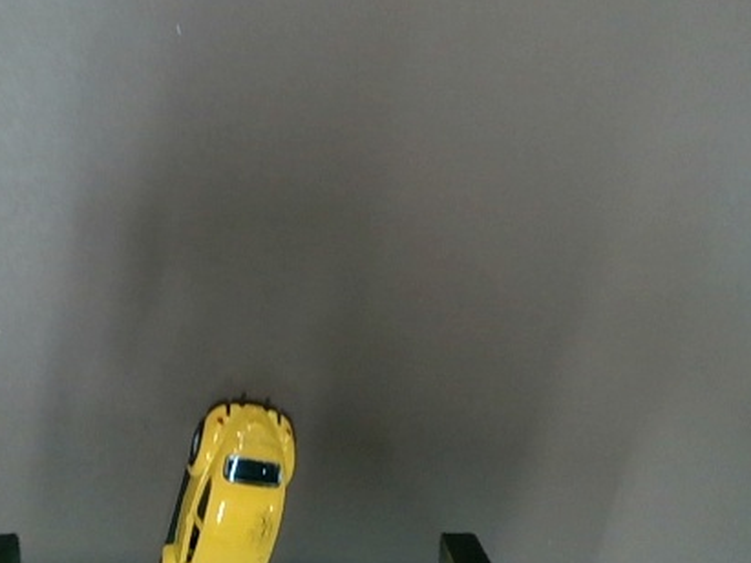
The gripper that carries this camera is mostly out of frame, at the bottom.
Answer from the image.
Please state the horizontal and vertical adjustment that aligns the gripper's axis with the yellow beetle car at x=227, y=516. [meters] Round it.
Go 0.01 meters left and 0.05 meters down.
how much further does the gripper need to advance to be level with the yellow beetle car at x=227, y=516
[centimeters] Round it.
Close to 13 centimeters.
